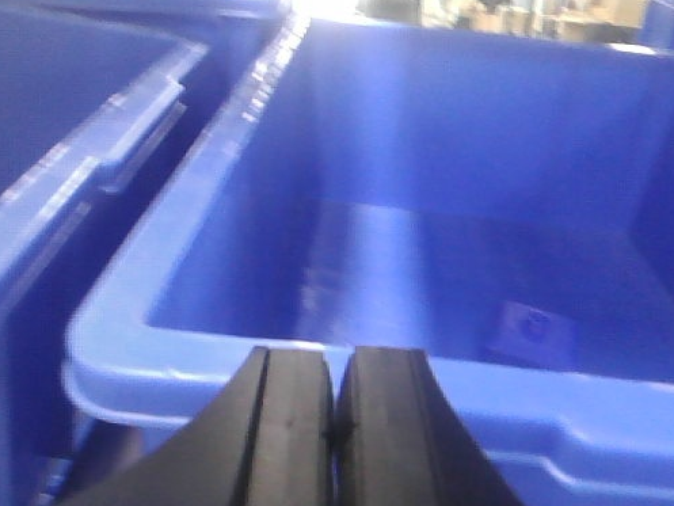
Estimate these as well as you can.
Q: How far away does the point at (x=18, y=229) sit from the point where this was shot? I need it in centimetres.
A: 20.5 centimetres
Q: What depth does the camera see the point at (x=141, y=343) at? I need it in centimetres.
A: 16.3 centimetres
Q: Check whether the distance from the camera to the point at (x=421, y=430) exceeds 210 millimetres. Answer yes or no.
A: no
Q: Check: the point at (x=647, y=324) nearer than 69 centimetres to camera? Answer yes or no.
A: yes
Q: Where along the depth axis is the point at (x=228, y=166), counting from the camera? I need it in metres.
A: 0.262 metres
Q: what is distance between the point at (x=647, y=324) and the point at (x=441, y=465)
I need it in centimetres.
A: 46.8 centimetres
